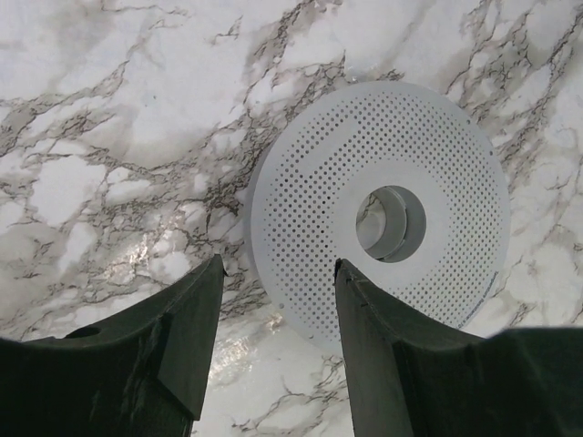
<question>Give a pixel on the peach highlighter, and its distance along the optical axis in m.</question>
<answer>Not in the image</answer>
